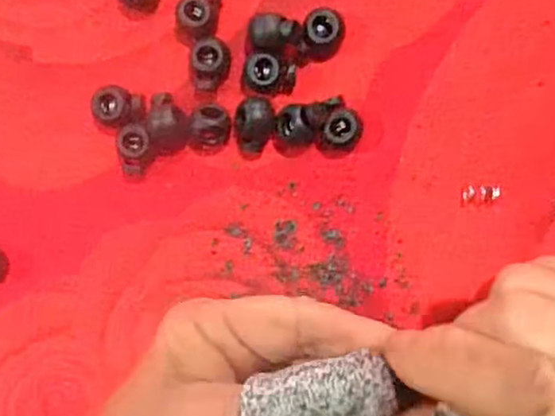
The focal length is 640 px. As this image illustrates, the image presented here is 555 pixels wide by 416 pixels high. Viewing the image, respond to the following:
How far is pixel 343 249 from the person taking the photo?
241mm

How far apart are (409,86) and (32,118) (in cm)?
14.4

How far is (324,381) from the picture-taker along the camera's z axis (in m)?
0.18

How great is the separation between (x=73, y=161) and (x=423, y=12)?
143mm

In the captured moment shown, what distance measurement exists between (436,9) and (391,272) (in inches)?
3.80

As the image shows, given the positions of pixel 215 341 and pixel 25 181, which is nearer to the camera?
pixel 215 341

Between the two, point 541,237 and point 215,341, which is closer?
point 215,341

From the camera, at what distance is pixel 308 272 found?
244 mm

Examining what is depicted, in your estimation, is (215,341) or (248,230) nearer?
(215,341)

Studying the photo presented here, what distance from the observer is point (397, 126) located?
0.770ft

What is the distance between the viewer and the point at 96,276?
24.9cm

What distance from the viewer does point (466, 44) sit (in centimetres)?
22.9

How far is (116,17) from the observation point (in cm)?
24.4

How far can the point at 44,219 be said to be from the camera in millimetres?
250

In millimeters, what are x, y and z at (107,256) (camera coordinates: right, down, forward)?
(-66, 19, 248)

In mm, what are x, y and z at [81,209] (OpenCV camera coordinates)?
(-76, 1, 248)

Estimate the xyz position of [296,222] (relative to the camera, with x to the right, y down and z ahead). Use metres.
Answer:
(0.007, 0.006, 0.244)

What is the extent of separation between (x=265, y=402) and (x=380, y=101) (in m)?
0.12

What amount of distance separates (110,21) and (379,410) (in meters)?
0.17

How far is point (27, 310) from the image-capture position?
252mm

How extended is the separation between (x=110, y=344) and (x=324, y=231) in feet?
0.31
